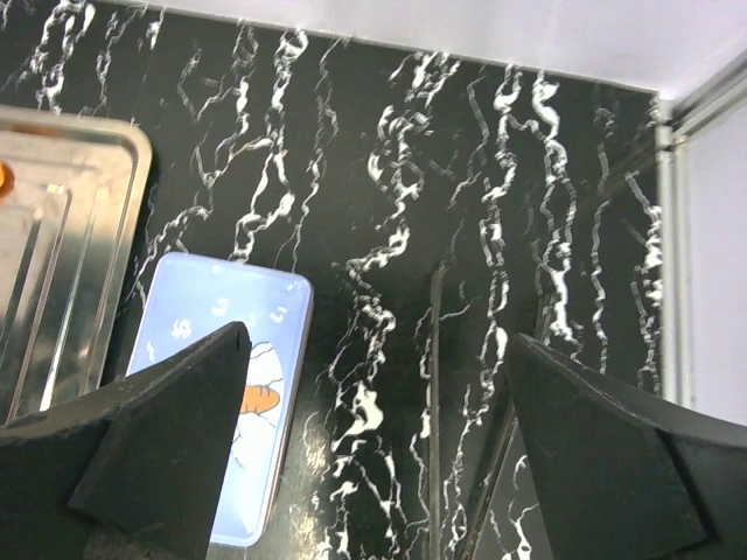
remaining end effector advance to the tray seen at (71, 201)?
232 millimeters.
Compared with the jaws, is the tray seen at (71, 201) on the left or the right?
Left.
